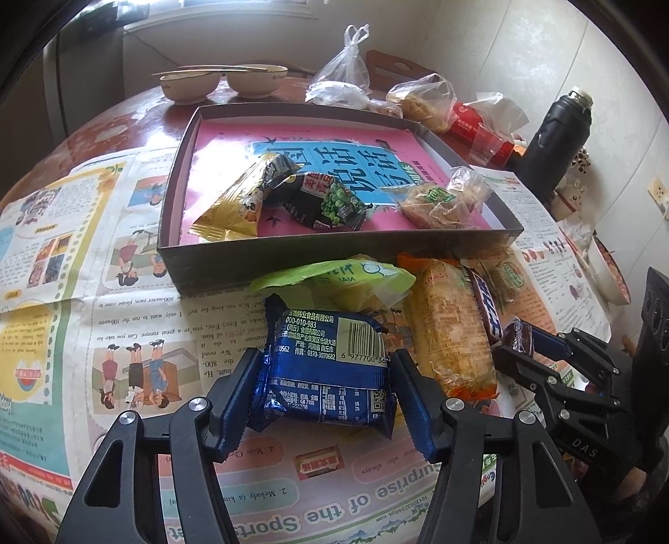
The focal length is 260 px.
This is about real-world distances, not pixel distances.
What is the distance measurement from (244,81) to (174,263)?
1.290ft

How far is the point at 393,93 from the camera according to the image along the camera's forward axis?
1.386 feet

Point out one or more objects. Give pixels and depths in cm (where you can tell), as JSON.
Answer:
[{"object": "blue biscuit packet", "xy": [324, 368], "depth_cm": 10.5}, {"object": "bowls", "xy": [187, 88], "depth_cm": 27.7}, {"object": "orange cracker pack", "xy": [450, 330], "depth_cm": 13.5}, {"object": "green-topped bag", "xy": [334, 275], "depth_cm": 12.8}, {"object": "box", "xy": [334, 255]}]

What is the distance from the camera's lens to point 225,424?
67 mm

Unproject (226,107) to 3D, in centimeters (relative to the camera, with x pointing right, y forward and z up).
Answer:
(-11.7, 22.5, 20.4)

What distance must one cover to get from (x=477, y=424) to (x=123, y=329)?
17.2 centimetres

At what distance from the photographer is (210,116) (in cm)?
22.4

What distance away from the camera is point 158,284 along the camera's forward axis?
13.3 centimetres

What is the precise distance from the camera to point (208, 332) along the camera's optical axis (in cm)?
12.7

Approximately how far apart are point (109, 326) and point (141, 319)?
0.024 m

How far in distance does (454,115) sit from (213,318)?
0.591m

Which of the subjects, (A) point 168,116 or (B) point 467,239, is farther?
(A) point 168,116

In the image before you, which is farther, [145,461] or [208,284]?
[208,284]

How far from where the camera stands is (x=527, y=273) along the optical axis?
0.755 feet

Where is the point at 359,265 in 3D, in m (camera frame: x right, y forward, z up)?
(0.015, 0.129, 0.011)

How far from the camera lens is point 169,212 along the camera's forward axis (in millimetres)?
126

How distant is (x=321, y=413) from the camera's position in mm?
94

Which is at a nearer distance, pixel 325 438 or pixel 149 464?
pixel 149 464
